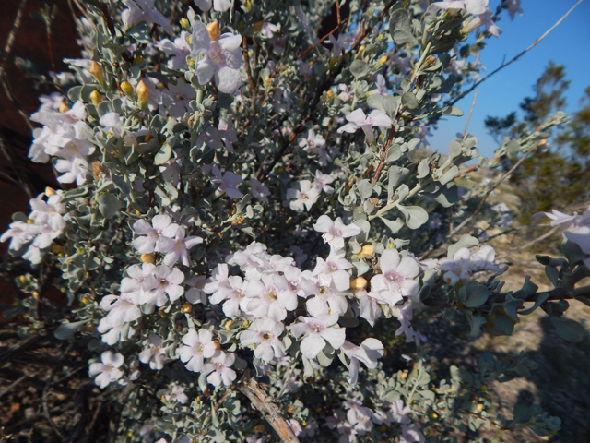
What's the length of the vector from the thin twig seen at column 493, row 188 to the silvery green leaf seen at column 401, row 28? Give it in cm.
around 9.5 centimeters

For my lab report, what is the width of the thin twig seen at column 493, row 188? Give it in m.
around 0.002 meters

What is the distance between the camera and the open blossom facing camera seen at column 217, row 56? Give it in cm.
around 11.7 centimeters

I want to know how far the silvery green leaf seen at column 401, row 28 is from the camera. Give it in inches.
around 4.7 inches

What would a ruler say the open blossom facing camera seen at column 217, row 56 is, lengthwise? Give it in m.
around 0.025 meters

